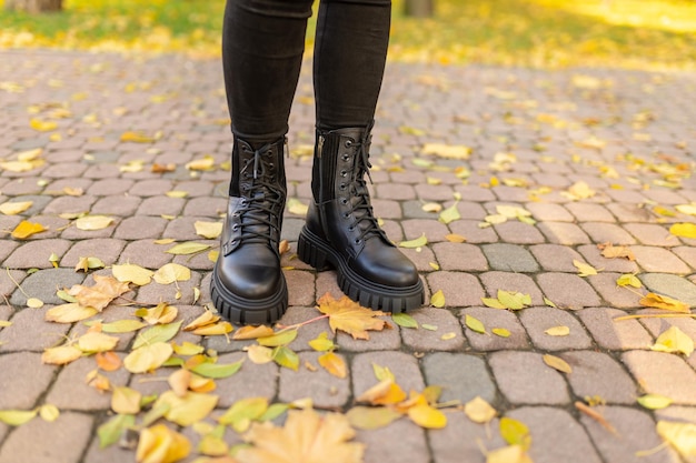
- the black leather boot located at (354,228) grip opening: 4.7 inches
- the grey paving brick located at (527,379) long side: 4.5 inches
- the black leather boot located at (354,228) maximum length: 10.7 inches
